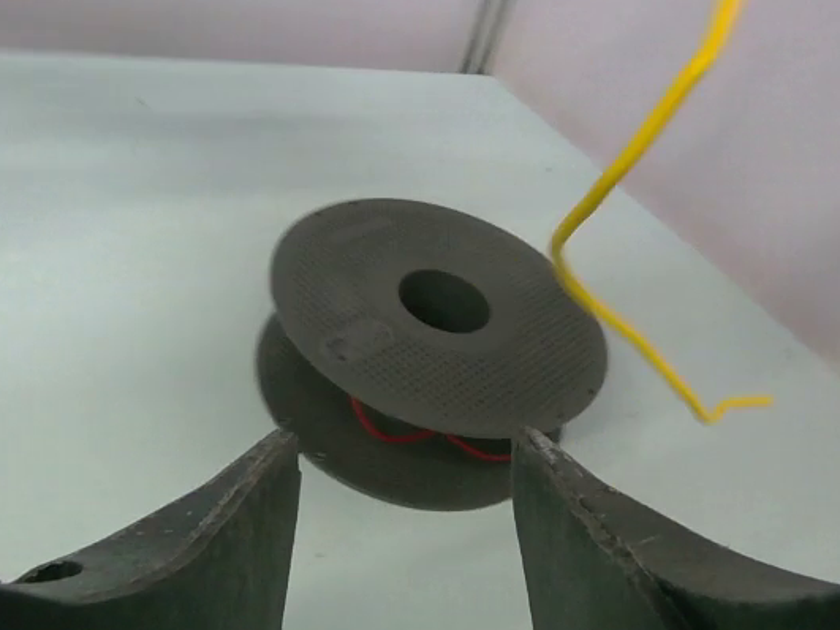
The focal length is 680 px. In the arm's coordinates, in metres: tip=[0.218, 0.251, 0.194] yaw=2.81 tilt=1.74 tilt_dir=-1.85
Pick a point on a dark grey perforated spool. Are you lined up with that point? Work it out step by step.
Dark grey perforated spool: at (431, 334)
Spot straight below the gripper: below the image
Offset right in the image: about 0.045 m
Offset up in the image: about 0.184 m
Image right, in the arm's axes = (cos(yaw), sin(yaw)) = (cos(2.81), sin(2.81)) = (-0.946, 0.326)
Image up, in the arm's axes = (-sin(yaw), cos(yaw)) = (-0.326, -0.946)
Move = offset right * image right + offset up * image up = 0.045 * (-0.946, 0.326) + 0.184 * (-0.326, -0.946) = (-0.103, -0.159) m
Goal = tip + move = (0.218, 0.251) + (-0.103, -0.159) = (0.115, 0.092) m
Length of the move = sqrt((-0.103)^2 + (-0.159)^2) = 0.189 m
Lined up (within 0.02 m)? 0.189 >= 0.02, so no
